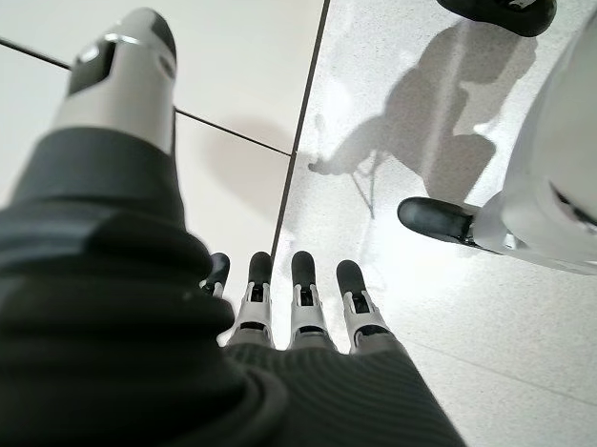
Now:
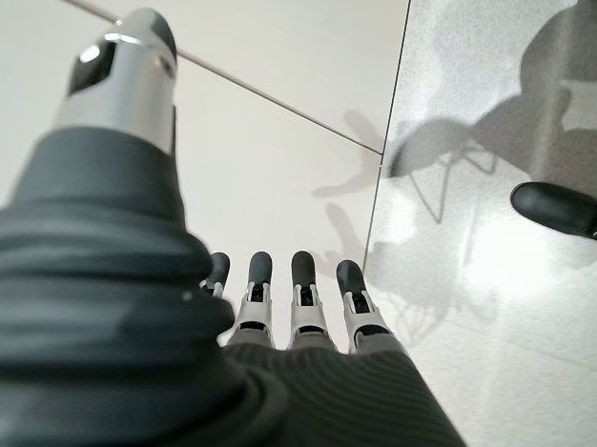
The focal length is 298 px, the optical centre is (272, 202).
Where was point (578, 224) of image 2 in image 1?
[452, 232]
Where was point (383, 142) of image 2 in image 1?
[292, 144]
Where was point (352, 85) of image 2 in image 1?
[256, 82]
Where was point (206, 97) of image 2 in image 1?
[17, 76]
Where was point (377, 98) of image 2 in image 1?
[287, 99]
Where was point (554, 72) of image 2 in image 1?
[443, 92]
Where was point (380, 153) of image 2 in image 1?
[289, 155]
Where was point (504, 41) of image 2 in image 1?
[405, 57]
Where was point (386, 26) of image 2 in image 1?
[297, 24]
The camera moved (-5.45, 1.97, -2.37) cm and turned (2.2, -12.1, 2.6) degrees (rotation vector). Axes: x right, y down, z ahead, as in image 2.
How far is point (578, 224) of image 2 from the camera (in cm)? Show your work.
Match in image 1: (452, 232)
Lens distortion: too large to triangulate
Depth by eye ≈ 47.8 cm
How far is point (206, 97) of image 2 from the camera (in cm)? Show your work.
Match in image 1: (17, 76)
Lens distortion: too large to triangulate
Depth by eye ≈ 21.8 cm
